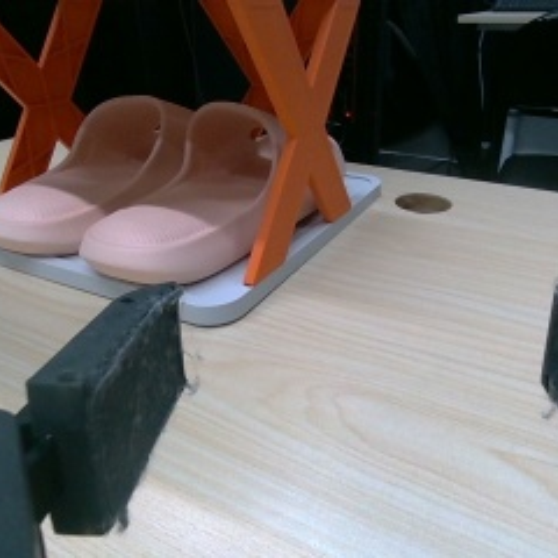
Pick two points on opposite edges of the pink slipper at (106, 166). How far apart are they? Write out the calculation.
True span ≈ 16.2 cm
Edge pixels: (12, 249), (176, 105)
Span in pixels = sqrt((176 - 12)^2 + (249 - 105)^2) = 218 px
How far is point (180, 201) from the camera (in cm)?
32.5
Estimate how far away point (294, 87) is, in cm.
28.1
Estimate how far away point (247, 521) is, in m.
0.176
